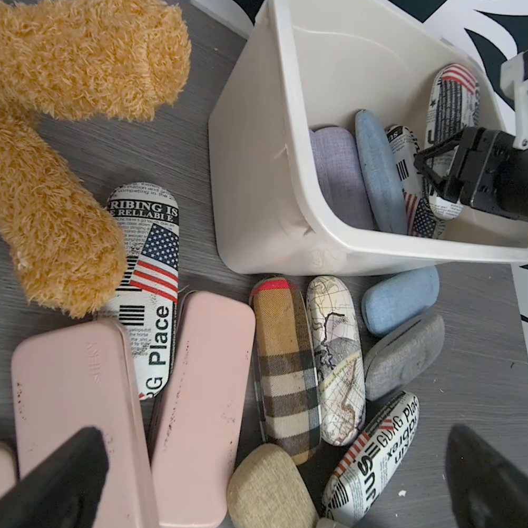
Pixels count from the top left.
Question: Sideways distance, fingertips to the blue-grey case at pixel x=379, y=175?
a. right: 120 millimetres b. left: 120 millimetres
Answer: a

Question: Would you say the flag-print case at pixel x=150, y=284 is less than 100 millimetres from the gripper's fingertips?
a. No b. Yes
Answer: a

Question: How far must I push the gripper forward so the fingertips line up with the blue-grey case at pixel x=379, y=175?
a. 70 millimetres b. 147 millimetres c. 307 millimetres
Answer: c

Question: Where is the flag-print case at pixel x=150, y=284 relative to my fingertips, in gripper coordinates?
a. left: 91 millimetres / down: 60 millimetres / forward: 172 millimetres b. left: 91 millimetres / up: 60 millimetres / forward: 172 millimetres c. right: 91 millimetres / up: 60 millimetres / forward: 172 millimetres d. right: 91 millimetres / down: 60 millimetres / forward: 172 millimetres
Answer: a

